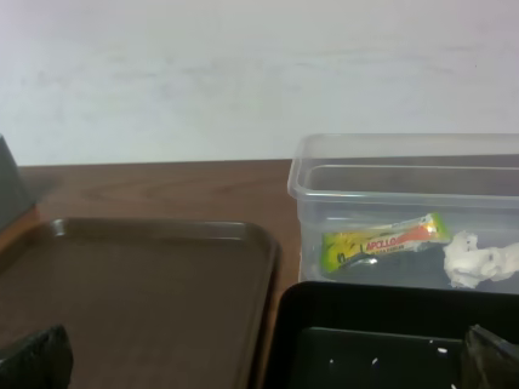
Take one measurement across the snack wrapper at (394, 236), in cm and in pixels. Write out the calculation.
True size ≈ 11.3 cm
Edge pixels: (322, 254), (443, 224)
Size in the image = √((443 − 322)² + (254 − 224)²) = 125 px
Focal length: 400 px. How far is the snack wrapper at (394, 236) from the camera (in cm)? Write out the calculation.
Depth = focal length × true size / size in the image = 400 × 11.3 / 125 = 36.2 cm
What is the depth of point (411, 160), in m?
0.385
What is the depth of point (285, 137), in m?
0.595
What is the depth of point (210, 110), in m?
0.587
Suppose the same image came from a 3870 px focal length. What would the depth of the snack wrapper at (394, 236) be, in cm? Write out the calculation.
Depth = focal length × true size / size in the image = 3870 × 11.3 / 125 = 349.8 cm
